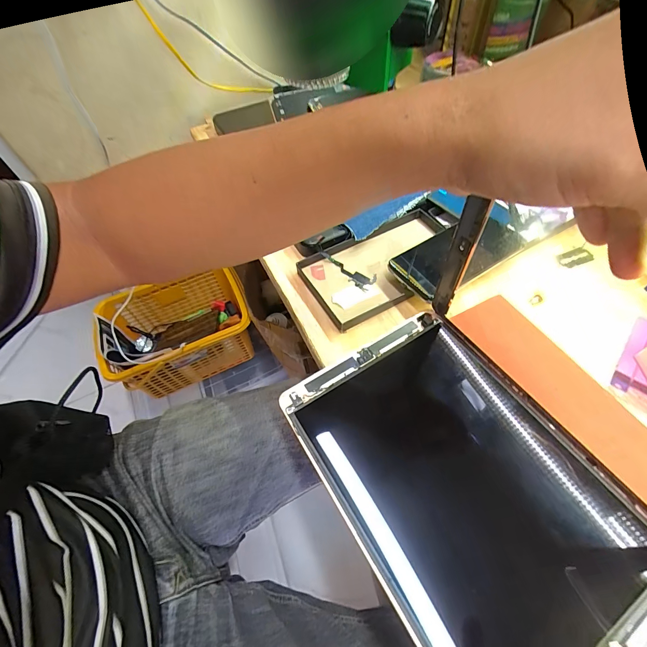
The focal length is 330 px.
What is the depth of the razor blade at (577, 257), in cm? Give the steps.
Edges: (558, 264), (591, 252)
True size ≈ 3.7 cm
Size in pixels = √((591 − 558)² + (264 − 252)²) = 35 px
Distance = focal length × true size ÷ size in pixels = 330 × 3.7 ÷ 35 = 34.9 cm
